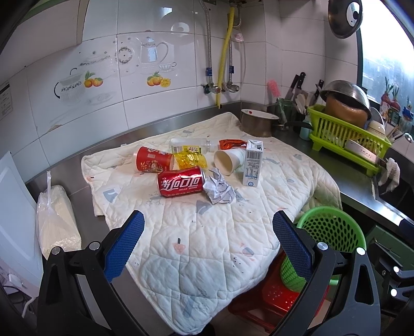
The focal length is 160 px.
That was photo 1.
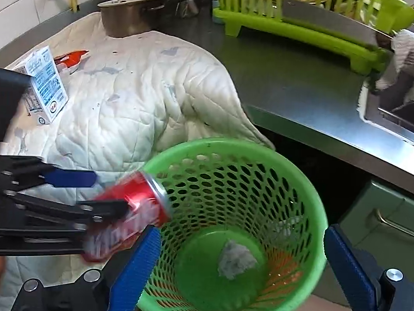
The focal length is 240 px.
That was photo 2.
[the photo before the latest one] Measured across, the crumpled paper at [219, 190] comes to 8.0cm.
